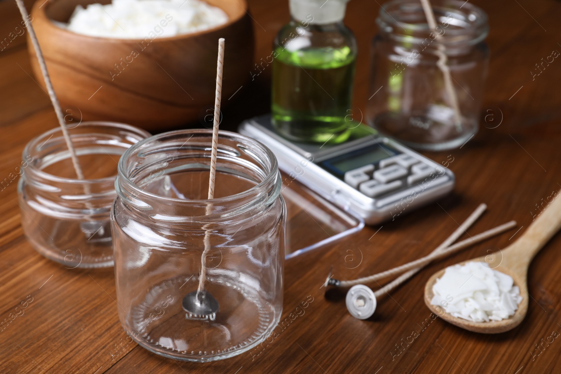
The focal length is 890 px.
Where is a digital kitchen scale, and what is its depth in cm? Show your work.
Position in the image: (358, 171)
Edges: (240, 133), (448, 191)
Span in pixels = sqrt((448 - 240)^2 + (191 - 133)^2) = 216 px
Physical span: about 11.2 cm
Distance = focal length * physical span / span in pixels = 890 * 11.2 / 216 = 46.1 cm
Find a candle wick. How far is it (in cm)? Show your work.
Position in the image: (213, 161)
Edges: (199, 293), (221, 37)
Span in pixels = sqrt((221 - 199)^2 + (293 - 37)^2) = 257 px
Physical span: about 10.0 cm
Distance = focal length * physical span / span in pixels = 890 * 10.0 / 257 = 34.6 cm
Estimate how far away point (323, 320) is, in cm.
38.1
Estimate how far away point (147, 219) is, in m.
0.354
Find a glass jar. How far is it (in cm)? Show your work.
Position in the image: (180, 240)
Edges: (197, 130), (200, 361)
Span in pixels = sqrt((200 - 197)^2 + (361 - 130)^2) = 231 px
Physical span: about 9.5 cm
Distance = focal length * physical span / span in pixels = 890 * 9.5 / 231 = 36.6 cm
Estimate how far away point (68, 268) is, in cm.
40.7
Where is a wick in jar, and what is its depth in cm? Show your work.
Position in the image: (202, 298)
Edges: (200, 318), (223, 37)
Span in pixels = sqrt((223 - 200)^2 + (318 - 37)^2) = 282 px
Physical span: about 11.7 cm
Distance = focal length * physical span / span in pixels = 890 * 11.7 / 282 = 36.9 cm
